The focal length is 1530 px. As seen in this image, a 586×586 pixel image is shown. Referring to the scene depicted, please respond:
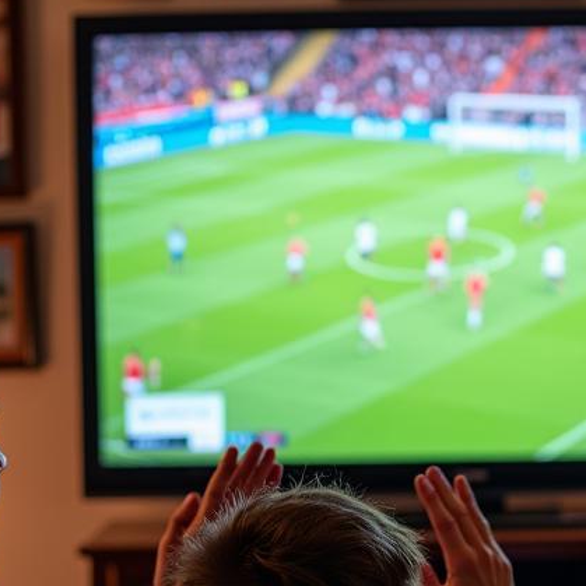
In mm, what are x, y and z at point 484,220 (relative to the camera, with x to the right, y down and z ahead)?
(490, -185, 3927)

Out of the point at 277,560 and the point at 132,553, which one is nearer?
the point at 277,560

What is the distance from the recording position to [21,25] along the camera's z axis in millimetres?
4123

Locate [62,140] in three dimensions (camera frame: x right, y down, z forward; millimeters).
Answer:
(-609, -399, 4139)

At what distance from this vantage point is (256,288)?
3.94 m

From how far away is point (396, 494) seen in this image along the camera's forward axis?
397cm

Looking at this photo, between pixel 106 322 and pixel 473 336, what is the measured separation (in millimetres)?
943

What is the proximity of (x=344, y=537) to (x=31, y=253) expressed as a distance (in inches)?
121

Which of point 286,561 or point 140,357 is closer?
point 286,561

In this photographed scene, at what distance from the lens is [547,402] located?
390 centimetres

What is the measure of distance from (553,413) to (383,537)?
9.33 feet

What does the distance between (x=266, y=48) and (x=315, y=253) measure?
0.53 metres

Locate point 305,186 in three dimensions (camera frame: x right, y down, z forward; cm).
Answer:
(3, -27, 396)

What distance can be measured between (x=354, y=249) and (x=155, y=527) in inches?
34.6

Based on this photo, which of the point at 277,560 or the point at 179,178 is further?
the point at 179,178

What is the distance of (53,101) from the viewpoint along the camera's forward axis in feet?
13.6

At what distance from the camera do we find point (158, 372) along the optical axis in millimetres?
3942

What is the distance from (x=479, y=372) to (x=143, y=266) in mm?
903

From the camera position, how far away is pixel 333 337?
12.9 feet

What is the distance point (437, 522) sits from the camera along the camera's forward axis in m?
1.37

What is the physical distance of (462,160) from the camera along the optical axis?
3938 millimetres
